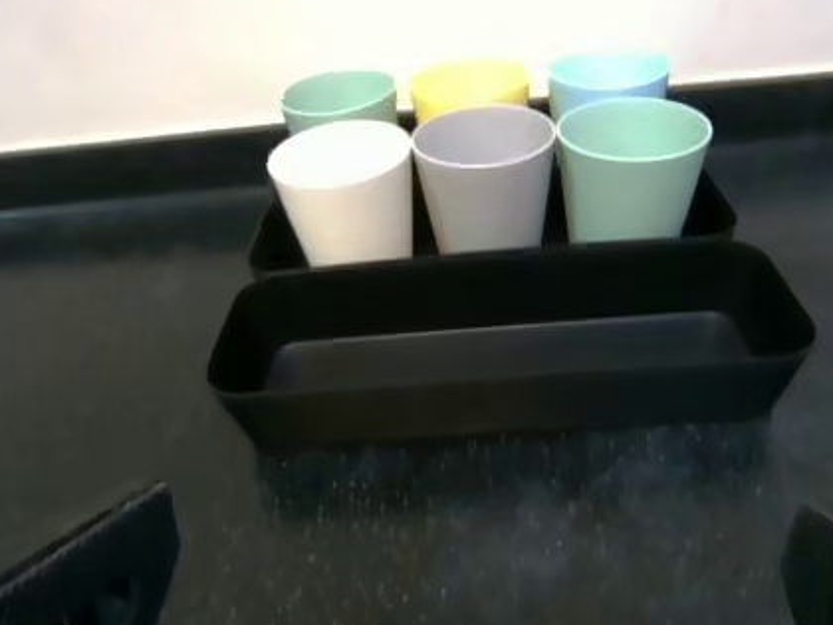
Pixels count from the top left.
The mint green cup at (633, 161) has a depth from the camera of 11in.
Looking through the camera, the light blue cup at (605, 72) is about 16in away.
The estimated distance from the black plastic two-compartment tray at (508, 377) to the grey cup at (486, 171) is 4in.
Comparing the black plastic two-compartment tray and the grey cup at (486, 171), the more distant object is the grey cup.
